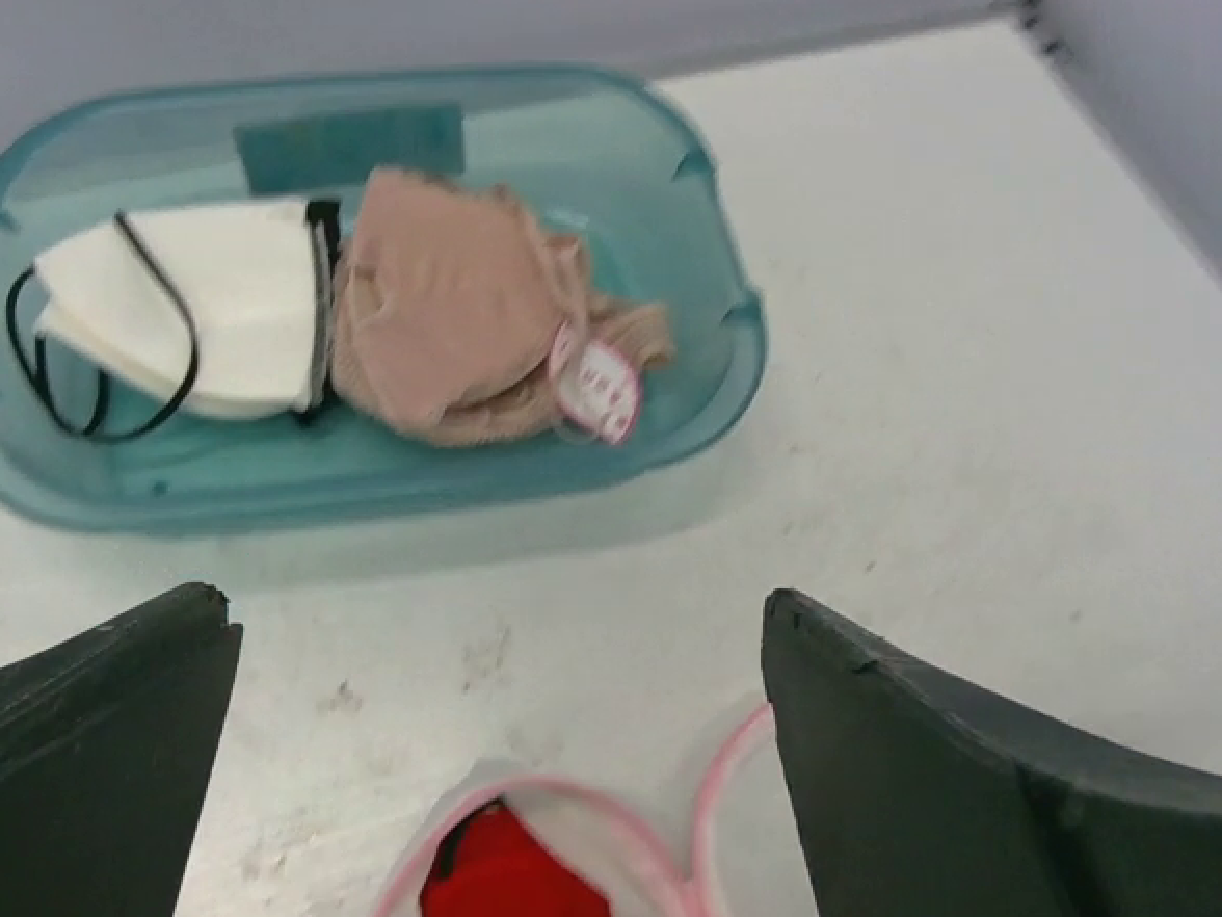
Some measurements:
From the camera's viewpoint, should the white bra seen at (208, 304) be moved right or left to close the sideways gap to the beige bra seen at (458, 304)?
=> Right.
After a 180-degree roll of the camera about its lens axis, is the beige bra seen at (458, 304) pictured to the left or right of the white bra seen at (208, 304)?
=> Left.
